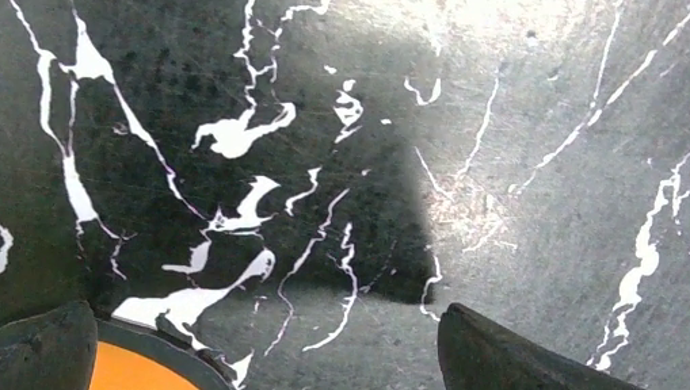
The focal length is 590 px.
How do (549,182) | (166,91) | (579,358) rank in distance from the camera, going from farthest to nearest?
(579,358) > (549,182) > (166,91)

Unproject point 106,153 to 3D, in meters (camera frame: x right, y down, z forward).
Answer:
(-0.054, -0.009, 0.129)

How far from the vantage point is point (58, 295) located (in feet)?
0.463

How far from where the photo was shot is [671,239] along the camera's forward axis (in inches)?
6.38

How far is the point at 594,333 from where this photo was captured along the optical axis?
17.2 centimetres

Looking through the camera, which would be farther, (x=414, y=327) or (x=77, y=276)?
(x=414, y=327)

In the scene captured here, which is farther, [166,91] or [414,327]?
[414,327]

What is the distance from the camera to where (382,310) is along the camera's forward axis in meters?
0.158

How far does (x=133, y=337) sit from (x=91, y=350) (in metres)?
0.012

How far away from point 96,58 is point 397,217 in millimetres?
78

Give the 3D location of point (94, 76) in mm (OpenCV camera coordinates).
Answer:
(-53, -25, 122)

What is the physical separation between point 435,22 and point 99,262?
0.315 ft

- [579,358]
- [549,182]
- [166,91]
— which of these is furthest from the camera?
[579,358]

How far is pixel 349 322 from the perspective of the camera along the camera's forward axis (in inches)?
6.23

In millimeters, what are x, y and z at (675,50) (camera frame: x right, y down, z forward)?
(72, -31, 141)

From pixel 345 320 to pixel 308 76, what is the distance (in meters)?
0.066

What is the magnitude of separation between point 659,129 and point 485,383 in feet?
0.250

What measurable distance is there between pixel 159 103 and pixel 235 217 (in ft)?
0.106

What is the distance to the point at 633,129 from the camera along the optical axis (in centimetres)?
14.7

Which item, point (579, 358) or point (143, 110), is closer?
point (143, 110)

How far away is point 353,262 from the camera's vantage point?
150 millimetres

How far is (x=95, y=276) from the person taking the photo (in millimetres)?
141

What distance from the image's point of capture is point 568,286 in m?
0.164
